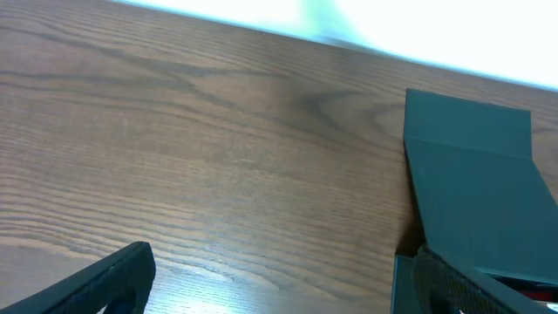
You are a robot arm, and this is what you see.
Distance from camera to the spot at (429, 111) minus distance to the spot at (50, 188): what is it?
1. 3.0 centimetres
2. 6.5 centimetres
3. 4.4 centimetres
Answer: 2
What's the distance from my viewpoint to the spot at (38, 57)?
1. 21.3 centimetres
2. 11.6 centimetres
3. 39.2 centimetres
Answer: 3
Find the depth of the spot at (280, 258).
1. 58.3 centimetres
2. 36.5 centimetres
3. 22.9 centimetres
Answer: 2
